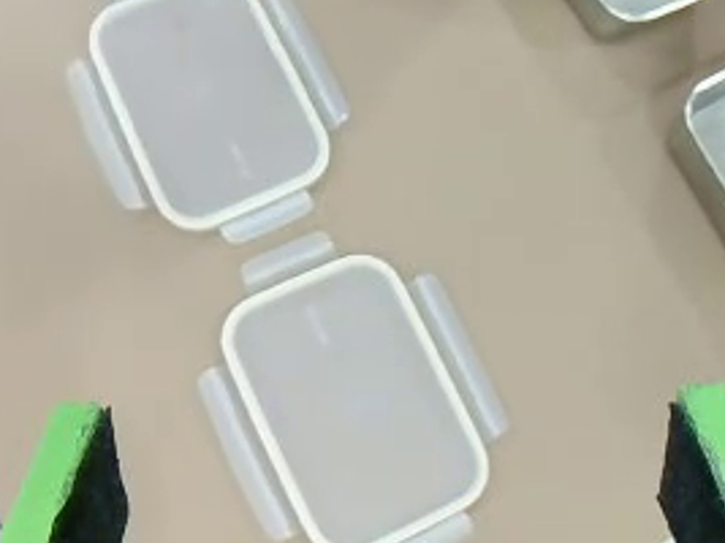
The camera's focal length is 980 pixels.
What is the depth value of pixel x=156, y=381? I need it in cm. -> 64.4
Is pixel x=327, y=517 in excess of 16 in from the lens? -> Yes
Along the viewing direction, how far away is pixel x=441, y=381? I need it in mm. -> 665
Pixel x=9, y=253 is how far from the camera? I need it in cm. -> 65.1
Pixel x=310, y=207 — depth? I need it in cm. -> 68.2
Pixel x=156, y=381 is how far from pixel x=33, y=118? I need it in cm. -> 20.9
